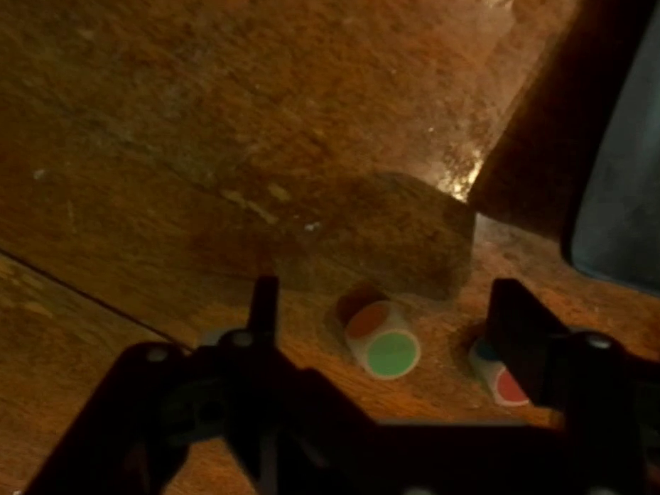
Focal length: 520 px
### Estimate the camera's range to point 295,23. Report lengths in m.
About 0.151 meters from the camera.

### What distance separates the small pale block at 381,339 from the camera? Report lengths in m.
It's roughly 0.177 meters from the lens.

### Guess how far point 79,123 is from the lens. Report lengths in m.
Roughly 0.150 meters.

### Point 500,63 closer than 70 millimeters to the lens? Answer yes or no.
No

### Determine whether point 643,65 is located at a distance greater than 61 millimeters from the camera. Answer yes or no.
Yes

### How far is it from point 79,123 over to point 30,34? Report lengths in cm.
Roughly 2.7 centimeters in a straight line.

